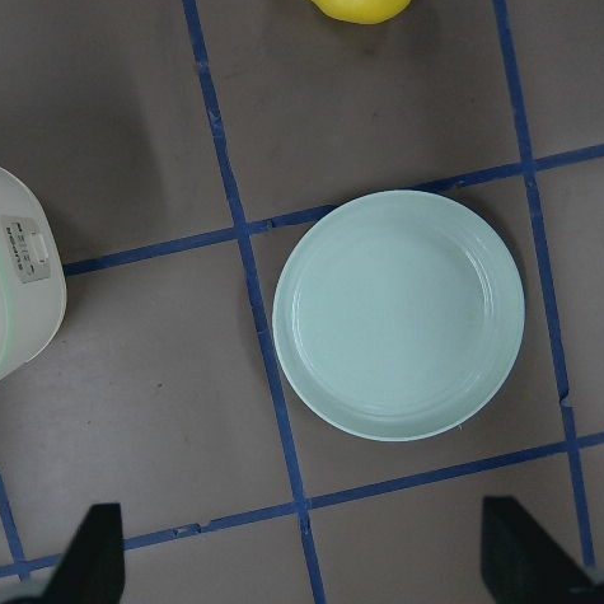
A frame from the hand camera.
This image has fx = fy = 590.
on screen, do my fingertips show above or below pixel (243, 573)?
above
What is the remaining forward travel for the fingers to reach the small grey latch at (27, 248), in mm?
235 millimeters
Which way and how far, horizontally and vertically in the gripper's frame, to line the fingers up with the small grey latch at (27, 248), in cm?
left by 16.1 centimeters, then up by 6.5 centimeters
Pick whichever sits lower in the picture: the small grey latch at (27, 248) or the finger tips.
the finger tips
